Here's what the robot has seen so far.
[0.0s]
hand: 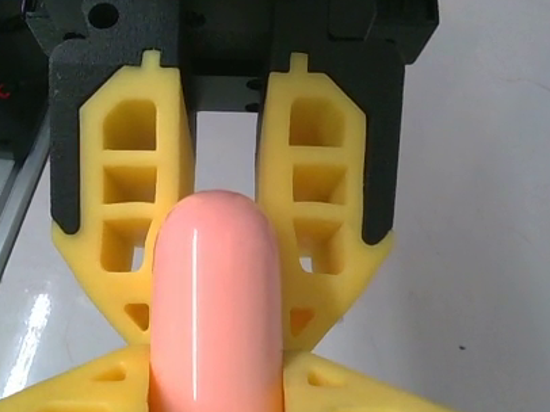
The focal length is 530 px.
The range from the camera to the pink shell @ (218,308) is 7.8 cm.
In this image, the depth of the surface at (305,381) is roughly 8.1 cm.
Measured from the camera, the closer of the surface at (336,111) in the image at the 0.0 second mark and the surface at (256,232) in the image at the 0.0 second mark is the surface at (256,232) in the image at the 0.0 second mark.
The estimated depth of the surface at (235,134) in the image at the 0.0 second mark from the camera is 44.7 cm.
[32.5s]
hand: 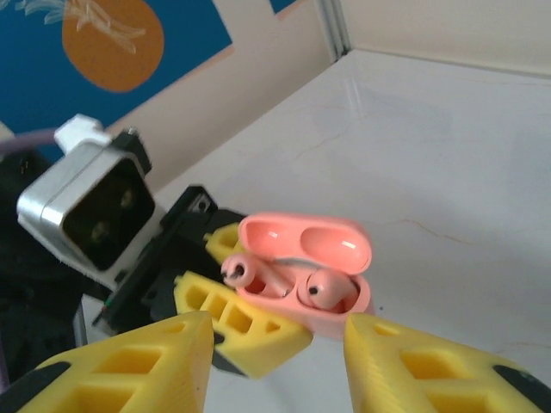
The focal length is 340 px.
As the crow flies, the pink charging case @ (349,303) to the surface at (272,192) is 39.5 cm.
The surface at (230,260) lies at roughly 14.1 cm from the camera.
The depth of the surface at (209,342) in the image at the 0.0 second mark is 7.6 cm.
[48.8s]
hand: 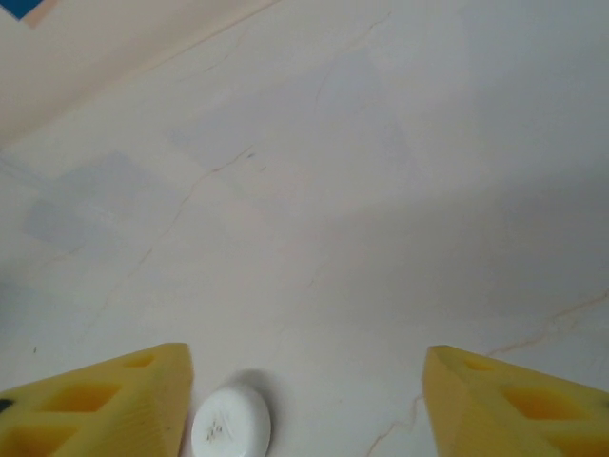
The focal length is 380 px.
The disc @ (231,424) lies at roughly 20.1 cm from the camera.
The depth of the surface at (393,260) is 22.0 cm.
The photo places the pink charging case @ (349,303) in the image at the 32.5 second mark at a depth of 12.7 cm.
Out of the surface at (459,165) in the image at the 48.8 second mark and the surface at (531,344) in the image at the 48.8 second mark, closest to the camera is the surface at (531,344) in the image at the 48.8 second mark.
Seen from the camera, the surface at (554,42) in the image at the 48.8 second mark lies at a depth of 23.0 cm.
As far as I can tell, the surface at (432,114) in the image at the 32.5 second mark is 49.5 cm from the camera.
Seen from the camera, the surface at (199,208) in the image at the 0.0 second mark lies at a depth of 8.5 cm.
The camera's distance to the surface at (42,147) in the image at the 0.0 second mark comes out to 41.6 cm.
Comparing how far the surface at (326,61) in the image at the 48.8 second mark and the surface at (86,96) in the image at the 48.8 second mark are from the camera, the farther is the surface at (86,96) in the image at the 48.8 second mark.
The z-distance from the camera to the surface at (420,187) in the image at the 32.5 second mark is 41.5 cm.
